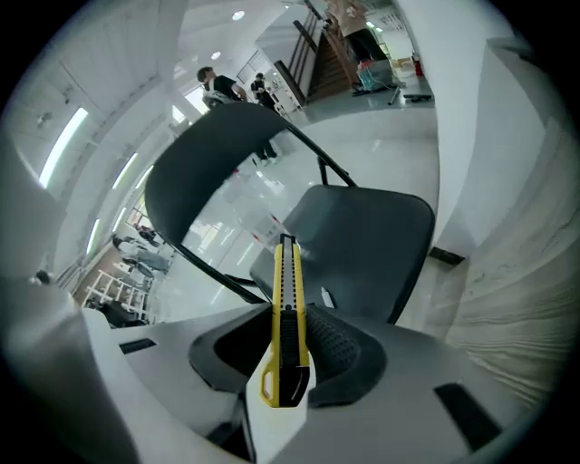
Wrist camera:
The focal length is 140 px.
Estimate depth: the yellow utility knife at pixel x=285, y=299. (Unit: metres) Around 0.103m.
Estimate the distance between the camera and the point at x=172, y=164. (Unit: metres) Around 0.252m.
What's the depth to the point at x=414, y=190? (Unit: metres) Around 0.651m.
Distance of the point at x=414, y=190 relative to the yellow utility knife at pixel x=285, y=299? (Unit: metres) Around 0.997m.
Can you tell how far the point at x=192, y=256 is from the camera? (Unit: metres) Around 0.283m.
Which is closer: the point at x=314, y=138, the point at x=336, y=151? The point at x=336, y=151.
depth from camera for the point at x=191, y=150
(Unit: metres) Around 0.265m.
camera to the point at x=176, y=191 distance pls
(Unit: metres) Around 0.260m.
